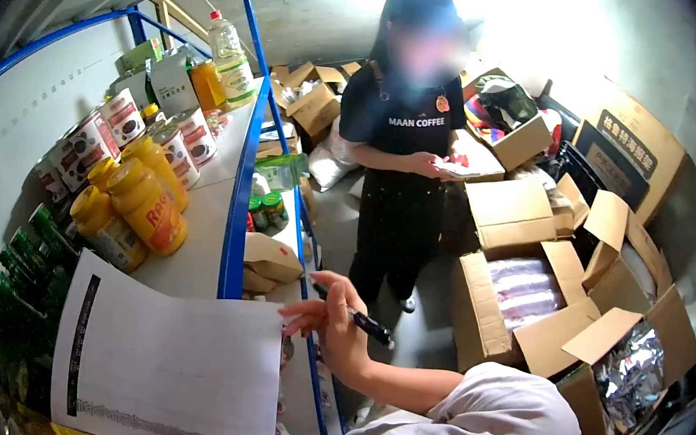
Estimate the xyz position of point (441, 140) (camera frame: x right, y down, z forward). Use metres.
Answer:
(0.296, -0.244, 0.781)

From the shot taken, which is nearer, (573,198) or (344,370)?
(344,370)

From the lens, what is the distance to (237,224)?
398 millimetres

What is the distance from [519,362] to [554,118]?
1.488 metres

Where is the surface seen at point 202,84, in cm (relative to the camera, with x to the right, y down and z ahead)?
(-42.4, -39.2, 62.2)

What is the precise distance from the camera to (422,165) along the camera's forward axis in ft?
2.264

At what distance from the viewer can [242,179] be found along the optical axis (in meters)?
0.455

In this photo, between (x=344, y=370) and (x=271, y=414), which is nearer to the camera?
(x=271, y=414)

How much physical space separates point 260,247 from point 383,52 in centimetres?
70.7

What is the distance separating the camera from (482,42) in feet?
5.186

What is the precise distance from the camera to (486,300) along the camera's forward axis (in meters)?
0.832

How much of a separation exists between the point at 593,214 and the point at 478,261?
2.114ft

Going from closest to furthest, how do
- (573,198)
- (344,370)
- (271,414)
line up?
(271,414) → (344,370) → (573,198)

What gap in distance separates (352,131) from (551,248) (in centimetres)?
105.0

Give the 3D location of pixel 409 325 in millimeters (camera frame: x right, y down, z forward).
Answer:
(363, 632, 1441)

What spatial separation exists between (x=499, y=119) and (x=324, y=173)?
4.706ft

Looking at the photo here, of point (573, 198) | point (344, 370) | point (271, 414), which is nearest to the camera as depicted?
point (271, 414)

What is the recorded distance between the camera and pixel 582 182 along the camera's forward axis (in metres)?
1.073

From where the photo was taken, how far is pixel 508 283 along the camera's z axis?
0.952 metres

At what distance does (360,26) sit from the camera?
1.814 meters

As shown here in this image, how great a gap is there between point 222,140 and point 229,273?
390 millimetres

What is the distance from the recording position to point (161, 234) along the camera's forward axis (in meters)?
0.310
